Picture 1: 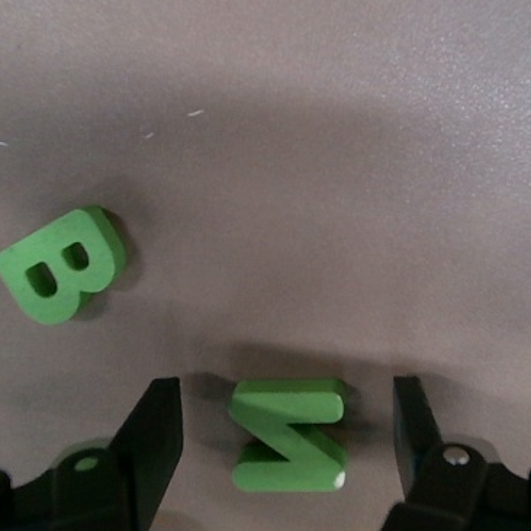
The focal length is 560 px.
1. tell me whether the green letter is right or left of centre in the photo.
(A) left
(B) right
A
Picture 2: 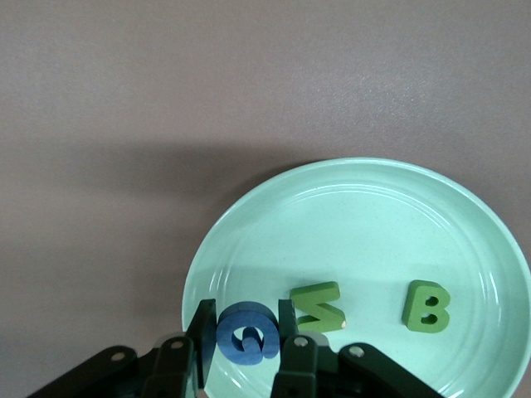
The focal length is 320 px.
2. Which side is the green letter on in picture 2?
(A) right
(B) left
A
